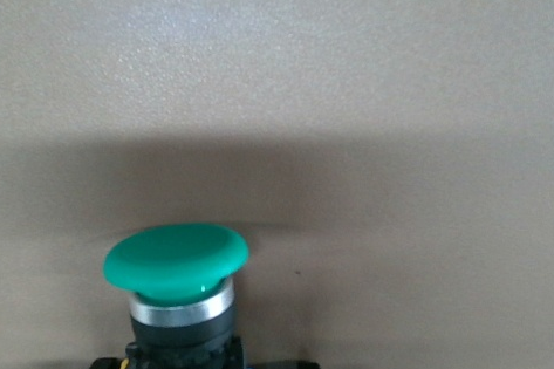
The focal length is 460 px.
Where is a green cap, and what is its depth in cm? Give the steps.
Location: (173, 265)
Endpoints: (103, 264), (241, 264)
Size in pixels = 241 - 103 = 138 px
Real size ≈ 3.5 cm
Depth = focal length · real size / size in pixels = 460 · 3.5 / 138 = 11.7 cm
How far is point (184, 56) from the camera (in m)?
0.13
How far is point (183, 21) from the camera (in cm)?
12.6
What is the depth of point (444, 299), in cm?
14.6
